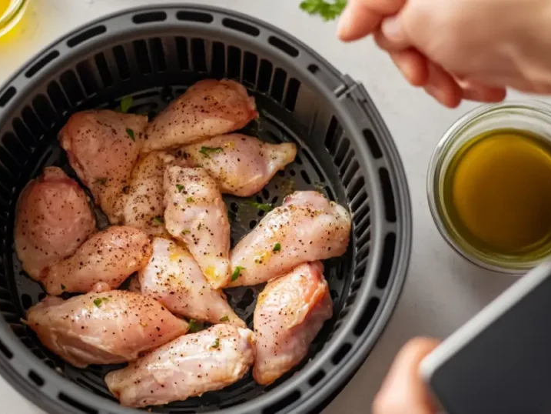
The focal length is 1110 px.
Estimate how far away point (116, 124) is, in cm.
57.5
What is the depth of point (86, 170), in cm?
57.2
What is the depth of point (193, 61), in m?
0.571
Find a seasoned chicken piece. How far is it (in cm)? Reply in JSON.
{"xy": [102, 326], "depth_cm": 54.1}
